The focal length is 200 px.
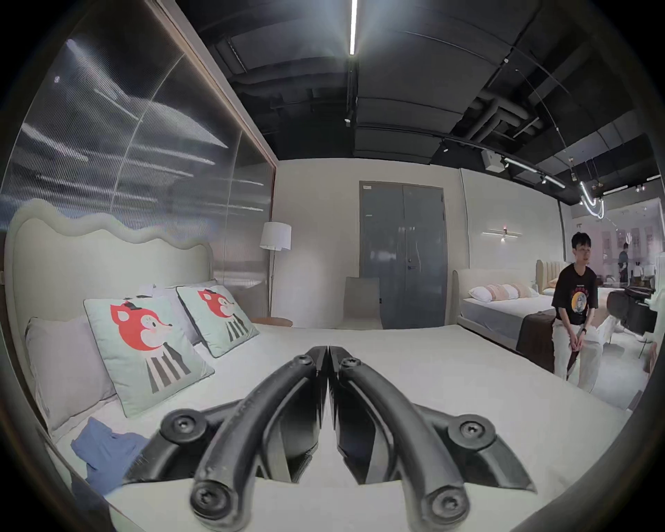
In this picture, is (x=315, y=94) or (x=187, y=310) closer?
(x=187, y=310)

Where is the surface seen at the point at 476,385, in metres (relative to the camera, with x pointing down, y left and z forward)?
(0.442, -0.530, 0.508)

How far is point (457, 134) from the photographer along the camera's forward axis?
2.712m

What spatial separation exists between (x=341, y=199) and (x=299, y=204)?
0.658m

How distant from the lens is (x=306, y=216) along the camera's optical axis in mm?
2946

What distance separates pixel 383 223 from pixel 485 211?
200.8cm

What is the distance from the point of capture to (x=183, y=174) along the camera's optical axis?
1055mm

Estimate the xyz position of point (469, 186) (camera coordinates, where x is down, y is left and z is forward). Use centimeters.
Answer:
(-142.7, -243.9, 279.7)

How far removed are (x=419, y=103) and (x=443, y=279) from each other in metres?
2.524

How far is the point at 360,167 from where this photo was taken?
2.924 metres

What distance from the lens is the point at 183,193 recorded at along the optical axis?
1.088 meters

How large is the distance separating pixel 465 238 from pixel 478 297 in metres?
1.059

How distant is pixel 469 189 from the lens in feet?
9.172

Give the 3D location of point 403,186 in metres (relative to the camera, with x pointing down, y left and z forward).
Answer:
(-1.283, -1.133, 2.882)

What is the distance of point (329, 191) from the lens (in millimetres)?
2942

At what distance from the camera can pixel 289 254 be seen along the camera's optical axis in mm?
2934

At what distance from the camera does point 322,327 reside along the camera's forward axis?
2871 mm

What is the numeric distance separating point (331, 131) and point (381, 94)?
1.613 m

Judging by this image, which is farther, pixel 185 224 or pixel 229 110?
pixel 229 110

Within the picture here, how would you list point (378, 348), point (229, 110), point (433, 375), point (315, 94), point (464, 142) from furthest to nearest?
point (315, 94), point (464, 142), point (229, 110), point (378, 348), point (433, 375)

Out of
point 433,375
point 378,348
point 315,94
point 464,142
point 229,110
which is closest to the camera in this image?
point 433,375

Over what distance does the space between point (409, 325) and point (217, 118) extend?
11.830ft

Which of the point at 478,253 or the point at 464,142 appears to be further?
the point at 478,253
